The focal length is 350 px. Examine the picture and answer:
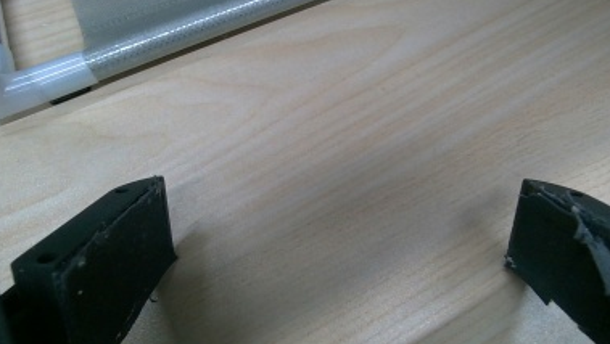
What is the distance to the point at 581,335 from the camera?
91 mm

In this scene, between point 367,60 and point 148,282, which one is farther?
point 367,60

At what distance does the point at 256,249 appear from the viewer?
101 mm

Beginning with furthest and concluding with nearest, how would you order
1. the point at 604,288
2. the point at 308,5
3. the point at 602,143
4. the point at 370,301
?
the point at 308,5 > the point at 602,143 > the point at 370,301 > the point at 604,288

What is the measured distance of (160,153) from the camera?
115 millimetres

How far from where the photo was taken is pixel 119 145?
0.383 feet

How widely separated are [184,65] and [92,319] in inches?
3.79

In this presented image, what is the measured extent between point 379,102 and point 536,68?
6.3 cm

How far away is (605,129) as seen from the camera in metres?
0.118

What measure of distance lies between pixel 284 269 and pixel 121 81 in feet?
0.299

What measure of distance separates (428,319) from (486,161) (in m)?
0.054

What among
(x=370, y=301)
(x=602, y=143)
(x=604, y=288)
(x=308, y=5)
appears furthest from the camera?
(x=308, y=5)

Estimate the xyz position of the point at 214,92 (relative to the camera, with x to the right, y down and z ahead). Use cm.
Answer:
(-3.2, -2.9, 12.6)

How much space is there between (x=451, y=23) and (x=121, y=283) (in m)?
0.145

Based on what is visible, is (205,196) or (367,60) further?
(367,60)

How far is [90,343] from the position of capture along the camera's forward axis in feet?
0.202

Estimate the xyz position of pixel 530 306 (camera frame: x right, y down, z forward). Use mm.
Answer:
(62, 37, 94)

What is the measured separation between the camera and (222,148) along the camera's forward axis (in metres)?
0.116

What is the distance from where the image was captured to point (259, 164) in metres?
0.113

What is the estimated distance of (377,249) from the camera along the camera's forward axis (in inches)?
3.98

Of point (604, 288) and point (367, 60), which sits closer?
point (604, 288)

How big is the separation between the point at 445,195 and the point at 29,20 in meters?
0.173

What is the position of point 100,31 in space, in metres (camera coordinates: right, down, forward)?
(-0.080, -0.055, 0.137)
